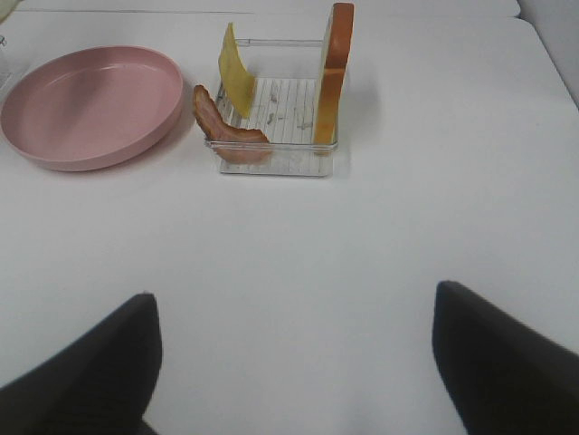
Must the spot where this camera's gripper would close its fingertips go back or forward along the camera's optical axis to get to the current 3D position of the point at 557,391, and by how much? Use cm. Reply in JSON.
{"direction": "back", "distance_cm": 4.9}

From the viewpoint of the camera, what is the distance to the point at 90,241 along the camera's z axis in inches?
16.95

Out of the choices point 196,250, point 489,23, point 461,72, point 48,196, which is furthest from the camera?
point 489,23

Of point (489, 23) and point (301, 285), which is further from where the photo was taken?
point (489, 23)

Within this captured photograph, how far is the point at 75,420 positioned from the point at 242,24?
26.37 inches

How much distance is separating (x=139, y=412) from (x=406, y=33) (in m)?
0.64

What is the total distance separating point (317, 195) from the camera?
18.07 inches

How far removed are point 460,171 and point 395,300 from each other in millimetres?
170

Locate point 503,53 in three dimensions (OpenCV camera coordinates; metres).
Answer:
(0.283, -0.196, 0.606)

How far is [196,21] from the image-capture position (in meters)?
0.68

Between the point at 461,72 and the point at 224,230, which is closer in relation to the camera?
the point at 224,230

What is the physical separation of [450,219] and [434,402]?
6.77 inches

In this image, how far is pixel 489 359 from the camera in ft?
0.30

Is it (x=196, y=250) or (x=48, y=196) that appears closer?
(x=196, y=250)

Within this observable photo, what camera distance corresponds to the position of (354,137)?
0.51m

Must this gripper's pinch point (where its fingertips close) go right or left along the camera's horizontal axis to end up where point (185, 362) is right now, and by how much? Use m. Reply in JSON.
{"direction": "left", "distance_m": 0.081}

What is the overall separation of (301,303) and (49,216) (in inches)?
10.52

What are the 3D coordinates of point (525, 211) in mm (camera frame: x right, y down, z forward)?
(225, 10, 437)

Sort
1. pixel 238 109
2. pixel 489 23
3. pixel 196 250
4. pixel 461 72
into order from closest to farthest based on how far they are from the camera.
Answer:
1. pixel 196 250
2. pixel 238 109
3. pixel 461 72
4. pixel 489 23

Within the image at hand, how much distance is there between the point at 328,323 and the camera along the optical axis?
0.37 metres

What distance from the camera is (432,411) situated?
32.6 cm

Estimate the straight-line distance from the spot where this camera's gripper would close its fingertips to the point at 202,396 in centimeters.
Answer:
25.3

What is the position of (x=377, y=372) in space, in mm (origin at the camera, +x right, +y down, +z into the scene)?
(66, 129, 345)

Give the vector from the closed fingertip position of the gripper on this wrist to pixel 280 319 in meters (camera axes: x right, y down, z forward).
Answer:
(-0.008, 0.066, 0.253)

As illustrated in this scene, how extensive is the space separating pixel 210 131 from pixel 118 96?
0.19 m

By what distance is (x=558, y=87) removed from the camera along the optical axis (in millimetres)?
556

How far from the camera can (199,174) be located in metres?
0.48
